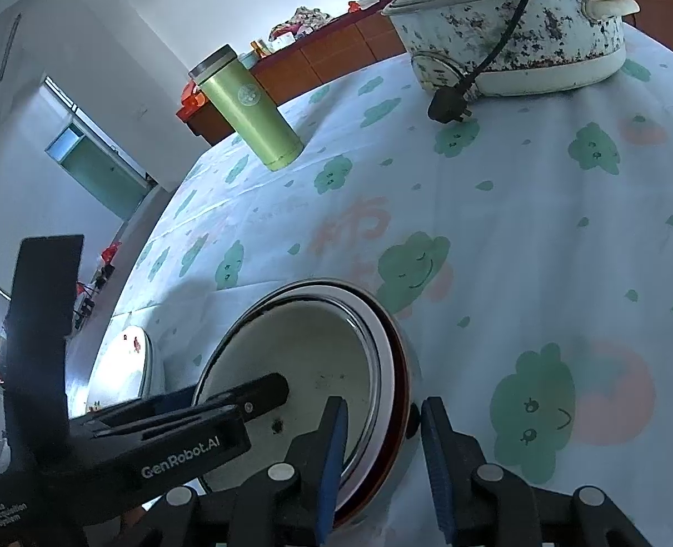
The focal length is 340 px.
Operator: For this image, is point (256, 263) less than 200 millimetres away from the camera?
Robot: no
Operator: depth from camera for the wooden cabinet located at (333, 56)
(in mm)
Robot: around 1899 millimetres
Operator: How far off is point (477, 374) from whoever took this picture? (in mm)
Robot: around 161 millimetres
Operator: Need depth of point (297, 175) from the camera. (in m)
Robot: around 0.41 metres
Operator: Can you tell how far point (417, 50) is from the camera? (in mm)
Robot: around 312 millimetres
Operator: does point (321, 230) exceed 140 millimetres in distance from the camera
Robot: yes
